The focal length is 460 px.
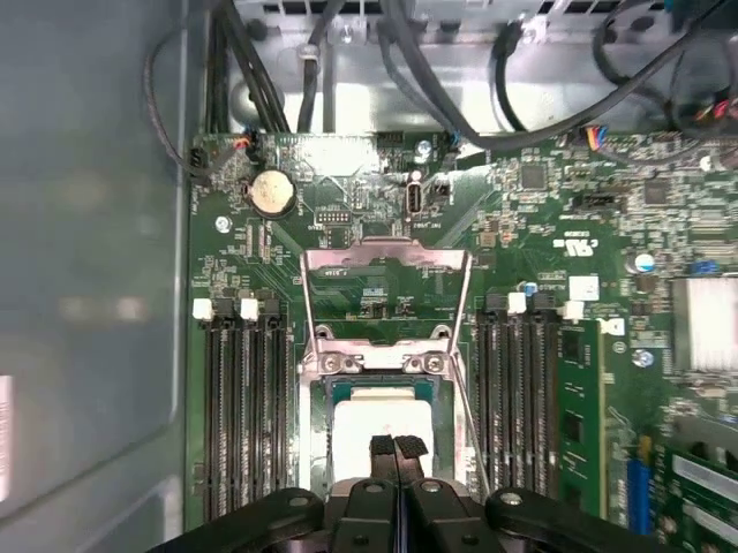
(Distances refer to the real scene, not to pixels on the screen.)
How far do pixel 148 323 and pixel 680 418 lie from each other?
217mm

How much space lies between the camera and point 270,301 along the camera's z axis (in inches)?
7.97

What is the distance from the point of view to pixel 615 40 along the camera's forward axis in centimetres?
23.5

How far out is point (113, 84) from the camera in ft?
0.509

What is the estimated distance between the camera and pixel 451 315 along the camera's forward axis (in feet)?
0.695

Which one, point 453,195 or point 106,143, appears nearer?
point 106,143

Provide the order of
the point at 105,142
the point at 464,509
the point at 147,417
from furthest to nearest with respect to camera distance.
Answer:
the point at 147,417
the point at 105,142
the point at 464,509

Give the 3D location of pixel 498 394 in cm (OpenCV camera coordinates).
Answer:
(6.0, 5.1, 20.8)

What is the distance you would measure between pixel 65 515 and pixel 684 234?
26.7cm

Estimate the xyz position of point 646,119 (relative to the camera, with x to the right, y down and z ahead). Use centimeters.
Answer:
(14.1, -8.2, 22.9)

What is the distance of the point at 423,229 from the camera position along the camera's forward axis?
215 millimetres

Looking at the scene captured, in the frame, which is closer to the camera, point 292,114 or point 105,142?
point 105,142

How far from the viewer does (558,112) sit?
231 mm

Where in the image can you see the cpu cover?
[388, 259]

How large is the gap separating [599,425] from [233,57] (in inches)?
9.54

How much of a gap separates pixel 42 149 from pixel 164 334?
9.5 centimetres

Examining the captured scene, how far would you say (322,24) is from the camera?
0.739 feet

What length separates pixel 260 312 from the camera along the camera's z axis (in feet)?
0.663
